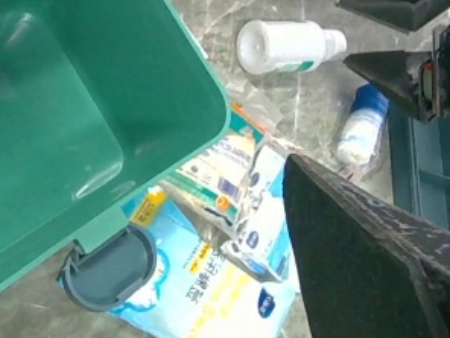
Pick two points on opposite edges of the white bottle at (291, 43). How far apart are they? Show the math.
Real span ≈ 4.1 cm
Endpoints: (291, 22), (291, 70)
Apparent span = 70 - 22 = 48 px
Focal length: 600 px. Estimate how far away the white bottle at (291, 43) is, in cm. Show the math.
Depth = focal length * real span / apparent span = 600 * 4.1 / 48 = 51.2 cm
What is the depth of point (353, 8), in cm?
45.9
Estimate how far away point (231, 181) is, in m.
0.440
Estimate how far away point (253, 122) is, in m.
0.475
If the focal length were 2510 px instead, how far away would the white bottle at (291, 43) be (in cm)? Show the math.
Depth = focal length * real span / apparent span = 2510 * 4.1 / 48 = 214.4 cm
